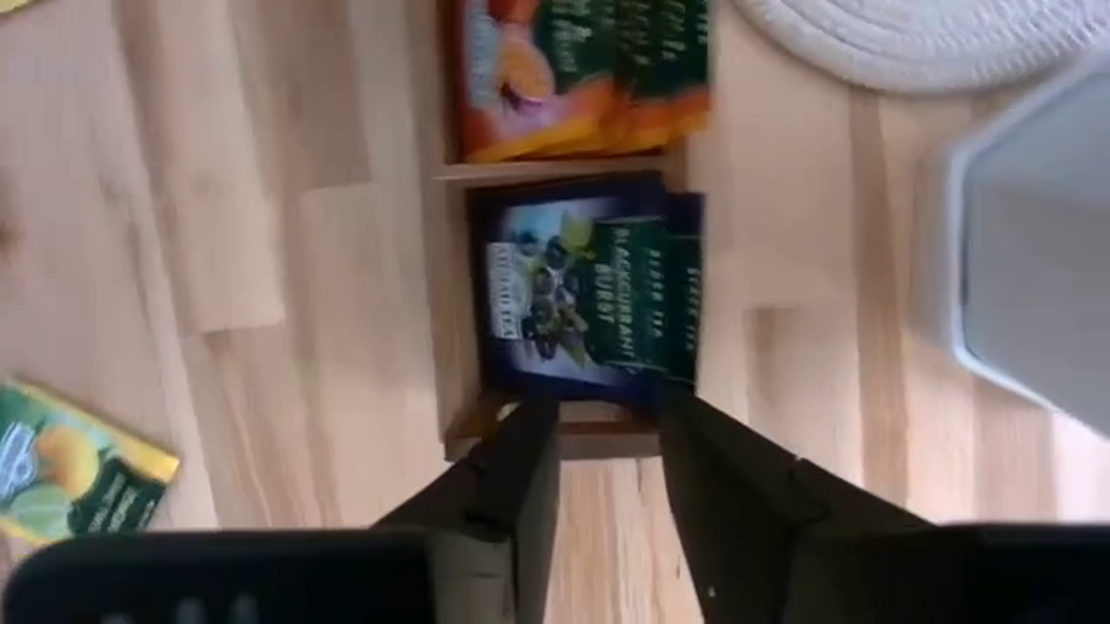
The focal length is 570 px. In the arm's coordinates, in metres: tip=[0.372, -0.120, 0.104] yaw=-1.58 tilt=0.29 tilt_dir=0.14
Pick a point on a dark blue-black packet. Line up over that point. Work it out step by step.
Dark blue-black packet: pixel (590, 297)
Where the gripper would land: (609, 360)
Offset right in the picture ≈ -0.005 m
Offset up in the picture ≈ 0.018 m
Picture right, in the arm's axes = (cos(yaw), sin(yaw)) = (cos(-1.58), sin(-1.58)) = (-0.009, -1.000)
Picture up, in the arm's axes = (-sin(yaw), cos(yaw)) = (1.000, -0.009)
Move = offset right · picture right + offset up · picture up = -0.005 · (-0.009, -1.000) + 0.018 · (1.000, -0.009) = (0.018, 0.005) m
Target = tip + move = (0.372, -0.120) + (0.018, 0.005) = (0.390, -0.115) m
Distance to move = √(0.018² + 0.005²) = 0.019 m
Already lined up (within 0.02 m)? 0.019 < 0.02, so yes
